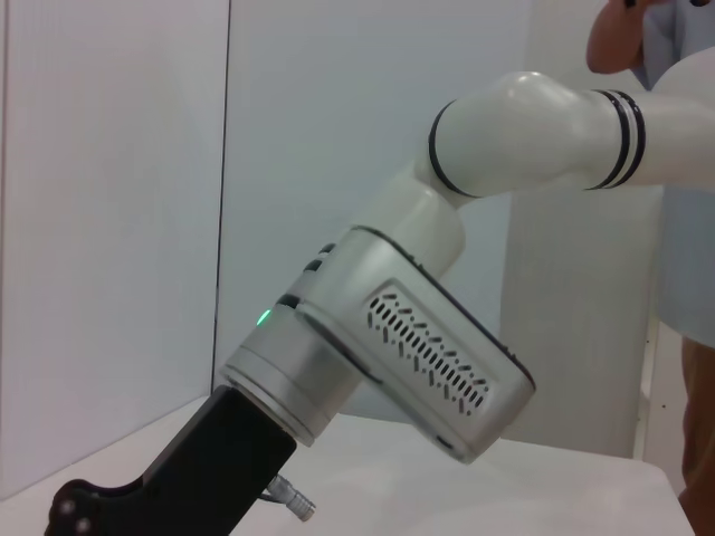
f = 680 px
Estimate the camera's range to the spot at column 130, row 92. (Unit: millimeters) Estimated at 691 millimeters.
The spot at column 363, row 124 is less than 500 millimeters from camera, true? No.
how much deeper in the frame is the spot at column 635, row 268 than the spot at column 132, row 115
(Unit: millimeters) By about 1030 millimeters.
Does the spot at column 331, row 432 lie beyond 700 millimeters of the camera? Yes.
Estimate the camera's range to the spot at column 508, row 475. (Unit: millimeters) That's 739 millimeters.
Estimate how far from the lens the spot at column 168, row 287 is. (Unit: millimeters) The camera is 806 millimeters from the spot at column 168, row 287.
